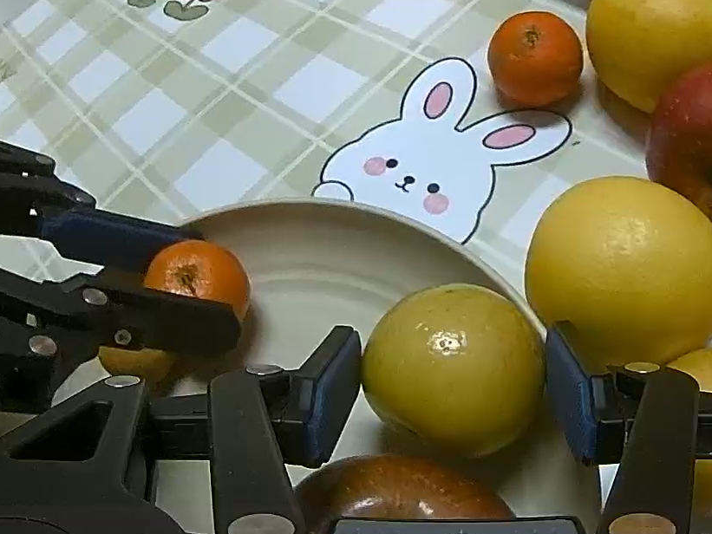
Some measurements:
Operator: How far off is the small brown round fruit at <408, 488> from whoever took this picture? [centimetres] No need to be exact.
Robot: I'd estimate 11 cm.
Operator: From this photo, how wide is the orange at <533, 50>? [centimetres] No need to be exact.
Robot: Around 4 cm, I'd say.
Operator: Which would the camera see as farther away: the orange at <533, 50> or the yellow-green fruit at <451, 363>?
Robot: That would be the orange.
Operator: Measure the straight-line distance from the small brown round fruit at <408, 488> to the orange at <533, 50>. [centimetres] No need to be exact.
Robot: Somewhere around 17 cm.
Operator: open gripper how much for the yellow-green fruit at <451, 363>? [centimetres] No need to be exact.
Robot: Maybe 4 cm.
